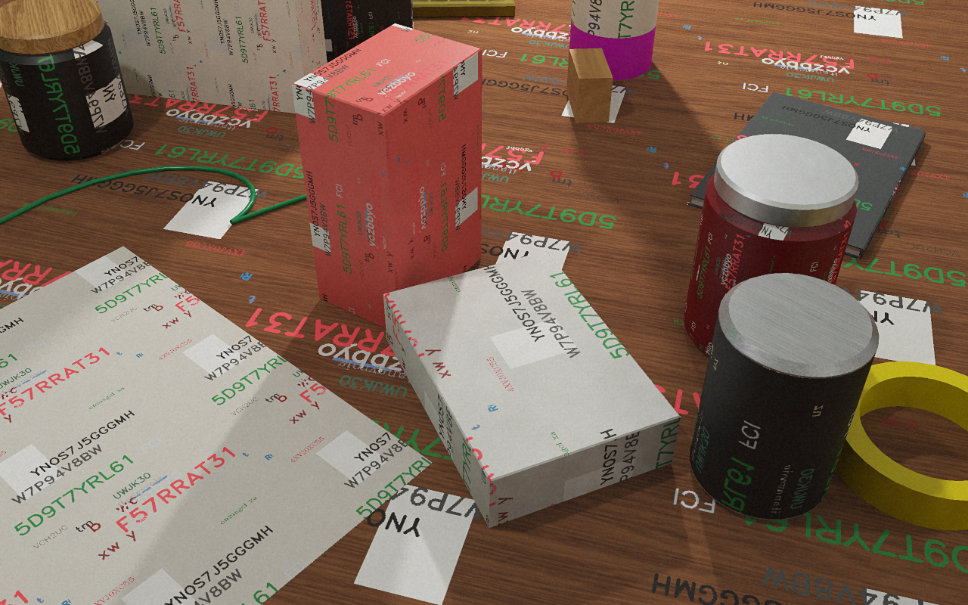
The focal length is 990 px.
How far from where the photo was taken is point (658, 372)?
0.598 m

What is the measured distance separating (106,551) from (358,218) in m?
0.225

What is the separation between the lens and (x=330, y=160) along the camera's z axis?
56.7 centimetres

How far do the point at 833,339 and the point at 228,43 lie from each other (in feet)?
1.827

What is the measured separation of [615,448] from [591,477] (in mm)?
21

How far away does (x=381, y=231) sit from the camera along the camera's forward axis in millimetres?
576

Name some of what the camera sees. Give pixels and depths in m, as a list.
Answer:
- block (589, 85): 0.806 m
- jar (63, 79): 0.730 m

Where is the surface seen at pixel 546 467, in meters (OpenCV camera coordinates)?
(0.031, 0.083, 0.497)

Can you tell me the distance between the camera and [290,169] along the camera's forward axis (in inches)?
30.31

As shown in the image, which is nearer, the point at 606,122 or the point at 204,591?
the point at 204,591

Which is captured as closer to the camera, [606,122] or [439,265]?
[439,265]

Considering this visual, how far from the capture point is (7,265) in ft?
2.212

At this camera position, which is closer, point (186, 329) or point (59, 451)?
point (59, 451)

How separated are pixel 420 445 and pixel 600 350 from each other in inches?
4.47

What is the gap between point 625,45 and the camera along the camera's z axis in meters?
0.865

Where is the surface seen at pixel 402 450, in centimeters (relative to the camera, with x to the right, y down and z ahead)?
(-4.5, 8.2, 54.9)

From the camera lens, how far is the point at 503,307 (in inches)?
23.03

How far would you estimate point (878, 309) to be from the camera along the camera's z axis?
25.34 inches
